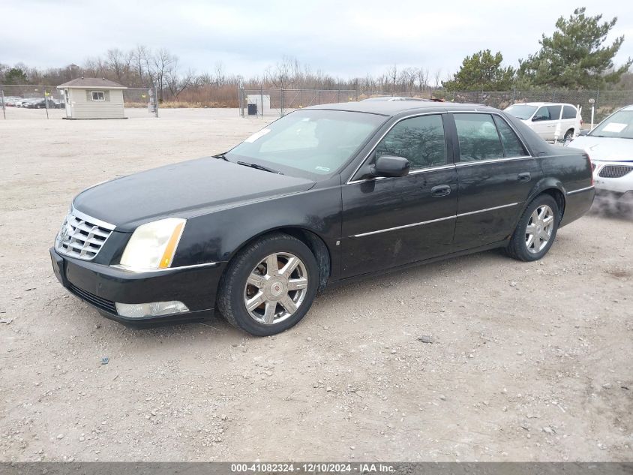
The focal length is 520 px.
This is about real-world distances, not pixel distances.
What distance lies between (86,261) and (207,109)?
173 feet

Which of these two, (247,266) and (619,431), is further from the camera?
(247,266)

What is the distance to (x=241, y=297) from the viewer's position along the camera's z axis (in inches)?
141

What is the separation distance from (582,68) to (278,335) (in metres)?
33.9

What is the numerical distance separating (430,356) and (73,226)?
267 cm

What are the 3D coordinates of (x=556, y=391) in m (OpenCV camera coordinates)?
(1.49, 0.95, 3.21)

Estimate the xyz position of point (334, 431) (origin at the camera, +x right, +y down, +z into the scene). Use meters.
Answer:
(0.10, 1.05, 2.80)

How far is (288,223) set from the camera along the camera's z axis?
366cm

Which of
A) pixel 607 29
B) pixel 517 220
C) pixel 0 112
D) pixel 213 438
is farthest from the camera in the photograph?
pixel 0 112

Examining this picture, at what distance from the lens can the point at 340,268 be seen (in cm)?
407

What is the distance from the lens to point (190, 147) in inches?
636

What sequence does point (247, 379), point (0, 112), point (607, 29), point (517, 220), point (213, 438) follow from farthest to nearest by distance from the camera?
1. point (0, 112)
2. point (607, 29)
3. point (517, 220)
4. point (247, 379)
5. point (213, 438)

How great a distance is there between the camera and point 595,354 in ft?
12.0

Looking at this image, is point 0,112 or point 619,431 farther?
point 0,112

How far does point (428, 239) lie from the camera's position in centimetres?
456

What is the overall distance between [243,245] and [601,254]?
454cm

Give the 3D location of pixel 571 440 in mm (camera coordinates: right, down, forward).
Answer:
(1361, 1080, 2769)

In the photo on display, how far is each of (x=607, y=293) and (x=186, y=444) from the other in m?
4.01

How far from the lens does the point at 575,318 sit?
4.25 metres

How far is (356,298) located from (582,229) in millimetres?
4196

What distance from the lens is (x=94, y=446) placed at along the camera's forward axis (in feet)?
8.70

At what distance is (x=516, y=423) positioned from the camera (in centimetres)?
290

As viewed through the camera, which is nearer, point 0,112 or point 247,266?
point 247,266
